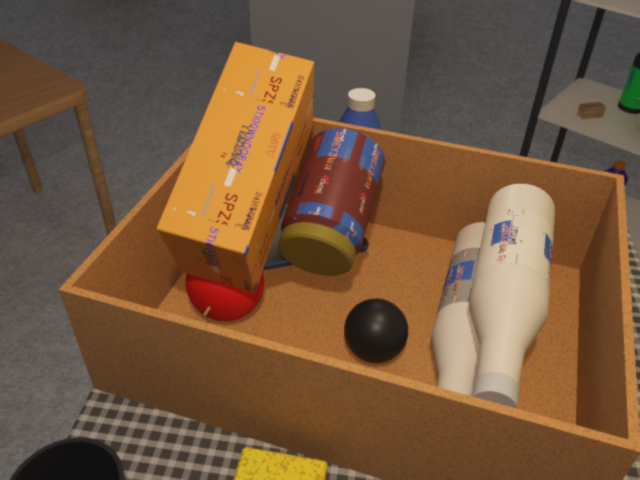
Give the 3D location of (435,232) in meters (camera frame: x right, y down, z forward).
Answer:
(0.127, -0.008, 0.689)

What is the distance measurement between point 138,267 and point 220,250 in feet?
0.432

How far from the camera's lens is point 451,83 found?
2.409 meters

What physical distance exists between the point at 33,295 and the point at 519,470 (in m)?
1.380

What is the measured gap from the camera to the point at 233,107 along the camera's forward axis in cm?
49.1

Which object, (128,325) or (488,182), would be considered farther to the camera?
(488,182)

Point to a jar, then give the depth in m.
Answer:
[332,202], 0.528 m

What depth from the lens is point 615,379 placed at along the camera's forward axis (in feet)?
1.418

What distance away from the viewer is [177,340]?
17.75 inches

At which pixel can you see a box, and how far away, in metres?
(241,167), 0.472 metres

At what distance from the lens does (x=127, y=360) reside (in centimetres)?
49.1

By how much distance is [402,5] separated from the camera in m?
1.567

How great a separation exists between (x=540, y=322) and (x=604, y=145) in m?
1.838

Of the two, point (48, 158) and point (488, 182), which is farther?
point (48, 158)

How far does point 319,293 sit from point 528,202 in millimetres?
215

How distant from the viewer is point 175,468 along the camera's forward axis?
484 millimetres

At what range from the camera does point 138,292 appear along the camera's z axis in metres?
0.562

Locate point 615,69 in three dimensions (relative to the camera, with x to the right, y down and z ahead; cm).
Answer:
(119.1, -68.7, 253.1)

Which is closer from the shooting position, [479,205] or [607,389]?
[607,389]
